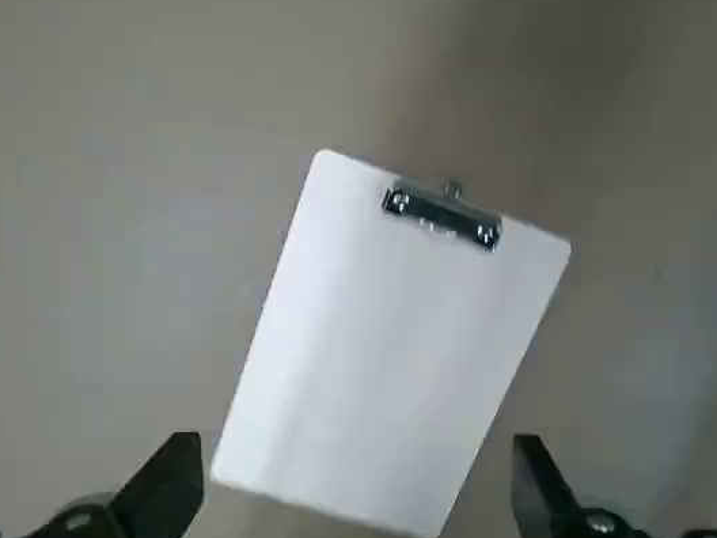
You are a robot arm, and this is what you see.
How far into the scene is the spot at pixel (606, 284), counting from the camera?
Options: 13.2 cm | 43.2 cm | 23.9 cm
43.2 cm
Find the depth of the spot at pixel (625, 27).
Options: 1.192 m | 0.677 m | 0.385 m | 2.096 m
0.385 m
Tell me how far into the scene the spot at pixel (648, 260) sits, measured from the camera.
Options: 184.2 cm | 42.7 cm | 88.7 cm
42.7 cm
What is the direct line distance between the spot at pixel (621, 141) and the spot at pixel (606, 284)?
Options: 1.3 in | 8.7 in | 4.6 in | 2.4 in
4.6 in
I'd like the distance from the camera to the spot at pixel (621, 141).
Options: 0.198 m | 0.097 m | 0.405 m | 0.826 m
0.405 m
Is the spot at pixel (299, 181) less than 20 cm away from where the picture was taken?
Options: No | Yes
No
